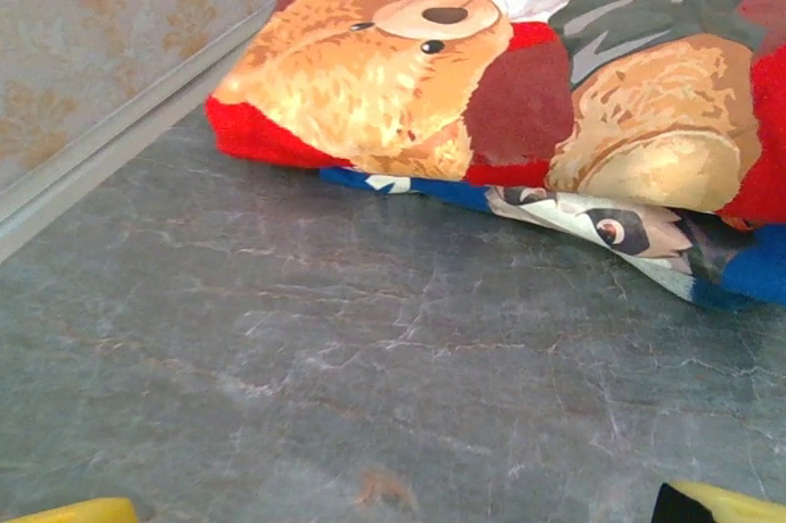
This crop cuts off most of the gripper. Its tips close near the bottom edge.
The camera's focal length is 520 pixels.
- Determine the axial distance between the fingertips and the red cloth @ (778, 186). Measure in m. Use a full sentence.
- Along the tool axis, the red cloth @ (778, 186) sits beyond the tool tip by 0.086 m.
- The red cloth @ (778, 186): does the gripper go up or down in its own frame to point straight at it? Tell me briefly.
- Move up.
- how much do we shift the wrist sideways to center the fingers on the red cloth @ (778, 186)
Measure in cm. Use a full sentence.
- In the left-right direction, the red cloth @ (778, 186) is displaced from the claw by 11.2 cm to the right.
